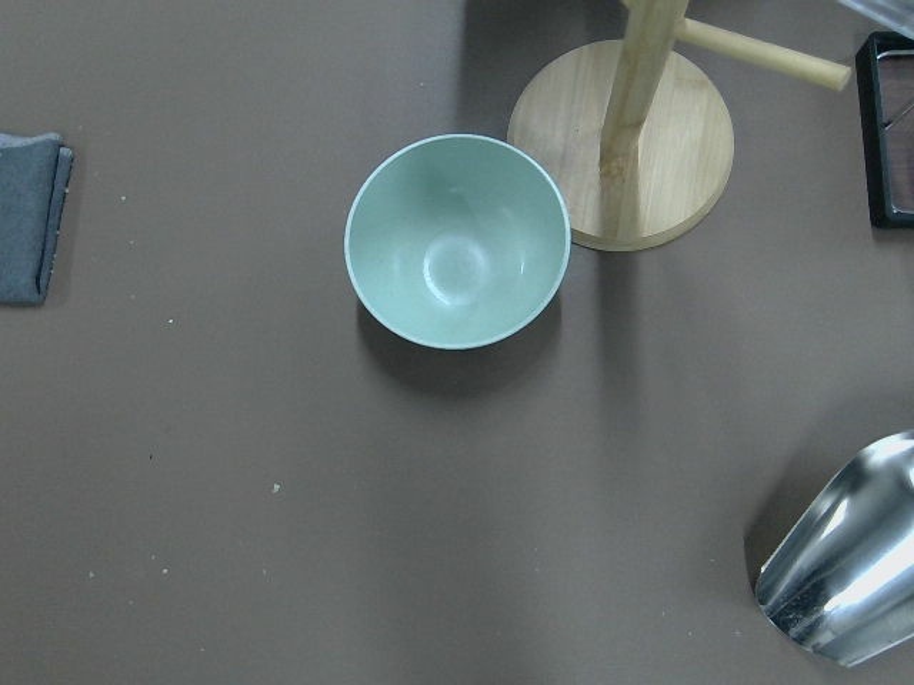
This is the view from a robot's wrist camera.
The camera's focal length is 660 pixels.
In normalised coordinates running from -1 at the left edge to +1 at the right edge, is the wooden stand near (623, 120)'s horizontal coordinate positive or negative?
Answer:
Positive
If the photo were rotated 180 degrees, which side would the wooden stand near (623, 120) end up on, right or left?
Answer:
Left
